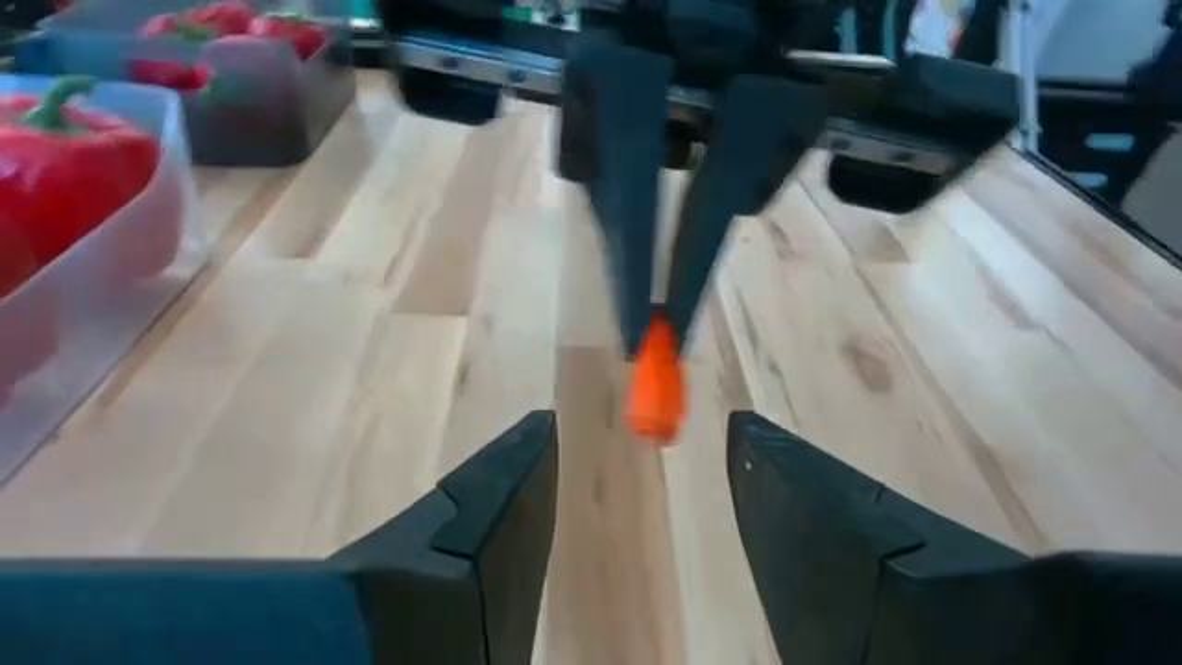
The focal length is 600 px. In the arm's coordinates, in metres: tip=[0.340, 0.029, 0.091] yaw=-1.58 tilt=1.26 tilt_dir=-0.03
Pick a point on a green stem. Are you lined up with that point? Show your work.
Green stem: at (47, 119)
Going straight down, the gripper lands: below the picture
Gap right in the picture ≈ -0.232 m
Gap up in the picture ≈ 0.168 m
Picture right, in the arm's axes = (cos(yaw), sin(yaw)) = (cos(-1.58), sin(-1.58)) = (-0.009, -1.000)
Picture up, in the arm's axes = (-sin(yaw), cos(yaw)) = (1.000, -0.009)
Move = gap right × picture right + gap up × picture up = -0.232 × (-0.009, -1.000) + 0.168 × (1.000, -0.009) = (0.170, 0.230) m
New position = tip + move = (0.340, 0.029) + (0.170, 0.230) = (0.510, 0.259) m
Distance to move = √(0.170² + 0.230²) = 0.286 m
Lined up (within 0.02 m)? 0.286 ≥ 0.02, so no
